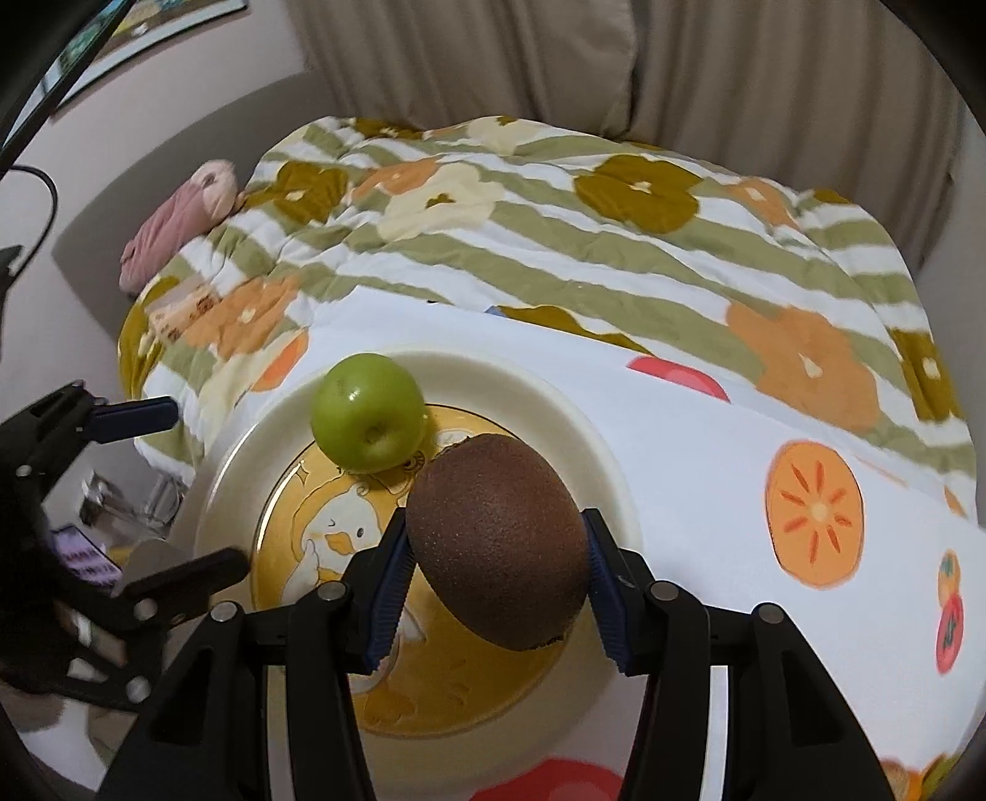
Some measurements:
To have a horizontal scan of the image reach the kiwi at x=494, y=524 before the large orange at x=813, y=490, should it begin at the left or right edge?

Left

If you nudge a selection box from the kiwi at x=494, y=524 to the large orange at x=813, y=490 on this image using arrow keys, do you press left or right?

Right

